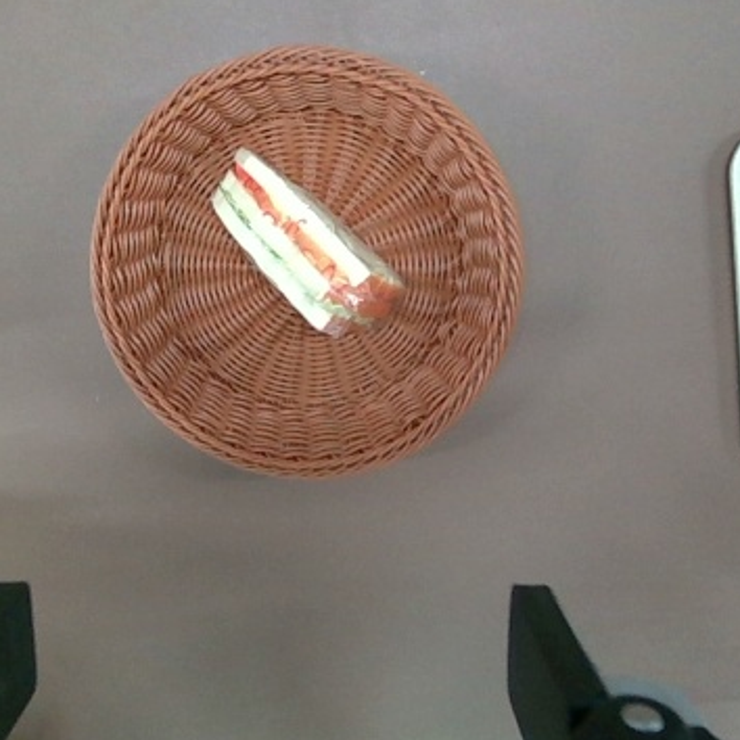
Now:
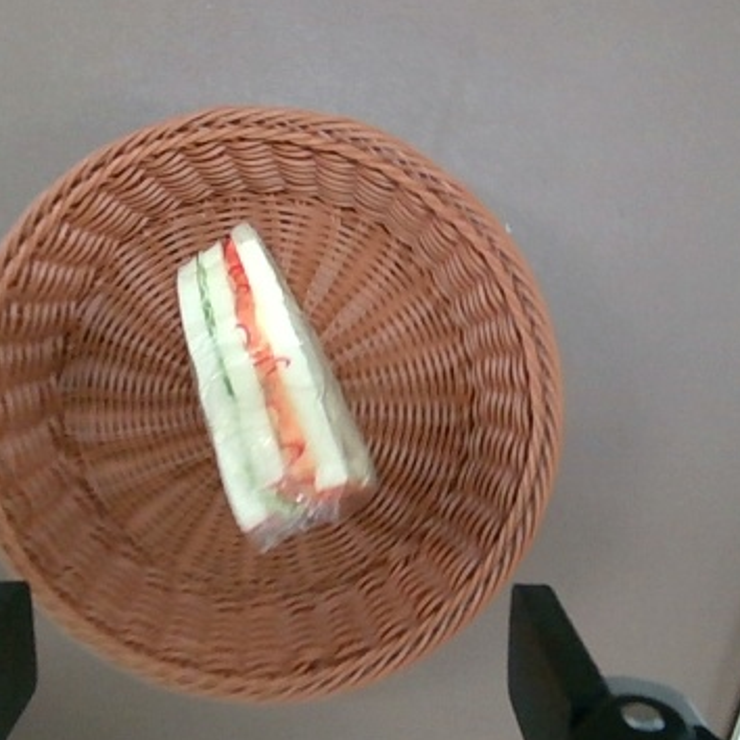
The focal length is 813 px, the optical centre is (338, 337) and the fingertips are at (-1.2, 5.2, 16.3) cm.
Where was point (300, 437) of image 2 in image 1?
[331, 260]
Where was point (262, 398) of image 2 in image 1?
[297, 249]
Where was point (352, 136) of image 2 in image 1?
[283, 57]
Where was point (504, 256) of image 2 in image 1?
[419, 90]
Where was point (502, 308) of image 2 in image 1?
[436, 127]
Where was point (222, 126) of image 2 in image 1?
[197, 90]
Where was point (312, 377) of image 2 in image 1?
[324, 223]
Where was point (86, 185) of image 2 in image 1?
[128, 168]
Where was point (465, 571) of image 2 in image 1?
[488, 318]
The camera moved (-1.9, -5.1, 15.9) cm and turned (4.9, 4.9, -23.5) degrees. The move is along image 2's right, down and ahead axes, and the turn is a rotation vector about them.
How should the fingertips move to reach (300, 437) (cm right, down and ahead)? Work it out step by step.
In image 1: (331, 260)
Lens distortion: small
Corrected for the turn = (331, 260) rotated by (-4.9, -4.9, 23.5) degrees = (281, 317)
Shift in y = 317 - 437 = -120 px
Pixels from centre = 317 - 337 = -20 px
Depth = (focal length · move down - pixels from centre · move ahead) / shift = (813 · (-5.1) - (-20) · 15.9) / (-120) = (-4146.3 - (-318)) / (-120) = -3828.3 / (-120) = 31.9 cm
Right of the camera = (x - centre x) · depth / focal length = (300 - 338) · 31.9 / 813 = -1.5 cm
Down from the camera = (y - centre y) · depth / focal length = (437 - 337) · 31.9 / 813 = 3.9 cm
Offset = (right, down, depth) - fingertips = (-1.5, 3.9, 31.9) - (-1.2, 5.2, 16.3) = (-0.3, -1.3, 15.6) cm
Between the fingers? no
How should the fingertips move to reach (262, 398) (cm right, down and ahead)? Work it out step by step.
In image 1: (297, 249)
Lens distortion: small
Corrected for the turn = (297, 249) rotated by (-4.9, -4.9, 23.5) degrees = (254, 294)
Shift in y = 294 - 398 = -104 px
Pixels from centre = 294 - 337 = -43 px
Depth = (focal length · move down - pixels from centre · move ahead) / shift = (813 · (-5.1) - (-43) · 15.9) / (-104) = (-4146.3 - (-683.7)) / (-104) = -3462.6 / (-104) = 33.3 cm
Right of the camera = (x - centre x) · depth / focal length = (262 - 338) · 33.3 / 813 = -3.1 cm
Down from the camera = (y - centre y) · depth / focal length = (398 - 337) · 33.3 / 813 = 2.5 cm
Offset = (right, down, depth) - fingertips = (-3.1, 2.5, 33.3) - (-1.2, 5.2, 16.3) = (-1.9, -2.7, 17.0) cm
Between the fingers? no
